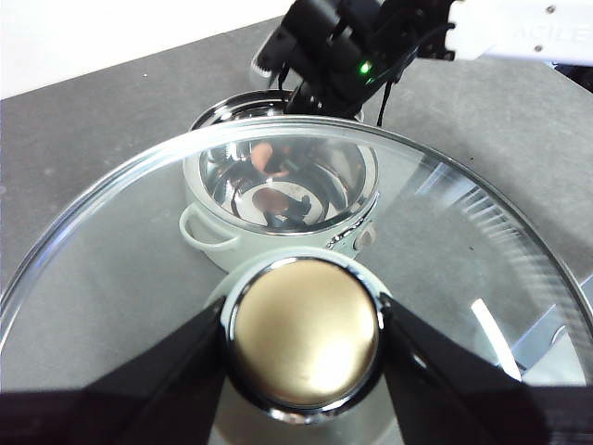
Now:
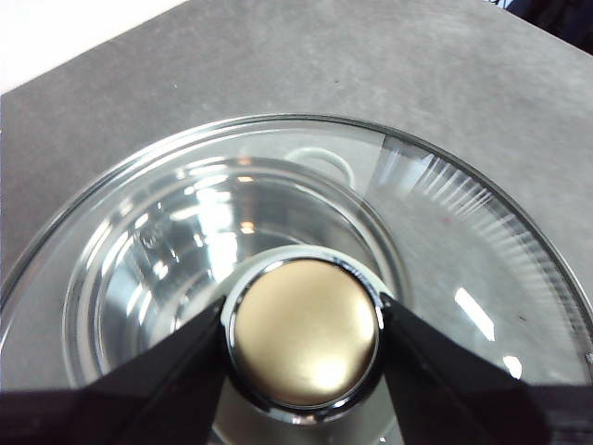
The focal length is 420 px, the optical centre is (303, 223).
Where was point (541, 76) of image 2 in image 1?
[543, 102]
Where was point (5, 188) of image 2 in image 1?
[142, 108]
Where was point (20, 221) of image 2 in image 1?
[149, 127]
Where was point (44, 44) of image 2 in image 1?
[182, 25]
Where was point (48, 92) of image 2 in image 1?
[178, 57]
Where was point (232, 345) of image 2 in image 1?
moved
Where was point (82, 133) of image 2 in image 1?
[196, 85]
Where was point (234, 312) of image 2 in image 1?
moved
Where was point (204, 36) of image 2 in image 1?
hidden
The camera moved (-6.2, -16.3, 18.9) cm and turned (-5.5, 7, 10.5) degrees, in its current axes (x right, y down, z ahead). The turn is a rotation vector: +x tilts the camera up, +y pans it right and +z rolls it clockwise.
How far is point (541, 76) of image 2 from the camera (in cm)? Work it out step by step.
In image 1: (543, 102)
Lens distortion: small
With the camera's turn undone = (543, 102) rotated by (5.5, -7, -10.5) degrees = (458, 29)
Parallax in x = 458 - 541 = -83 px
Pixels from centre = 458 - 303 = 155 px
Depth = (focal length * move right - pixels from centre * move ahead) / parallax = (420 * (-6.2) - 155 * 18.9) / (-83) = (-2604 - 2929.5) / (-83) = -5533.5 / (-83) = 66.7 cm
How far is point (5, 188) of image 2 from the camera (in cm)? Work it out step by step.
In image 1: (142, 108)
Lens distortion: small
With the camera's turn undone = (142, 108) rotated by (5.5, -7, -10.5) degrees = (50, 95)
Parallax in y = 95 - 188 = -93 px
Pixels from centre = 95 - 223 = -128 px
Depth = (focal length * move down - pixels from centre * move ahead) / parallax = (420 * (-16.3) - (-128) * 18.9) / (-93) = (-6846 - (-2419.2)) / (-93) = -4426.8 / (-93) = 47.6 cm
